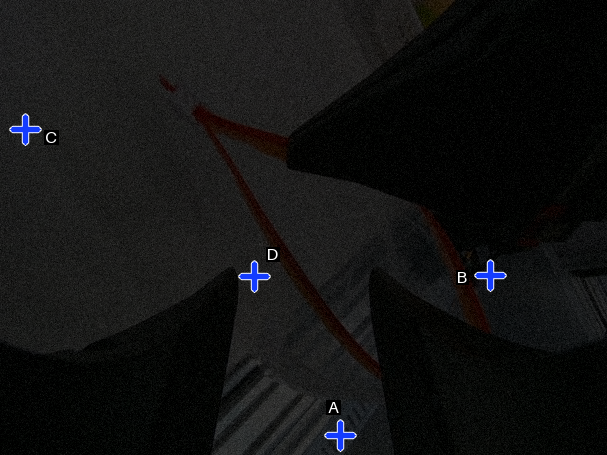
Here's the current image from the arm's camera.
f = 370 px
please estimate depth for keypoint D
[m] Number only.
0.380
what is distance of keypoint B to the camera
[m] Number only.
0.615
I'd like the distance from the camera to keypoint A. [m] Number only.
0.396
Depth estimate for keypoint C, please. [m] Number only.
0.293
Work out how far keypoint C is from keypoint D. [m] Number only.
0.231
